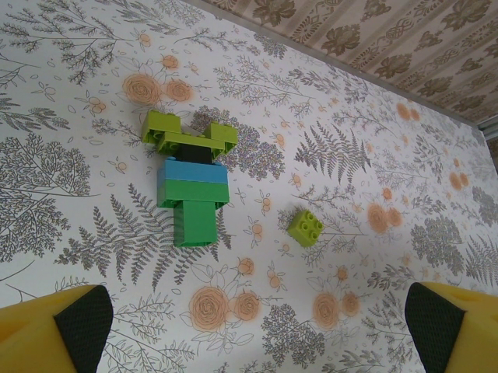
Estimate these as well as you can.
### Sweeping across the image from its right edge, which of the loose lime brick seen at (305, 227) or the part-built carrot would the gripper draw level with first?
the loose lime brick

### If a vertical line is drawn on the image halfway between the part-built carrot and the loose lime brick seen at (305, 227), is the part-built carrot to its right or left?
left

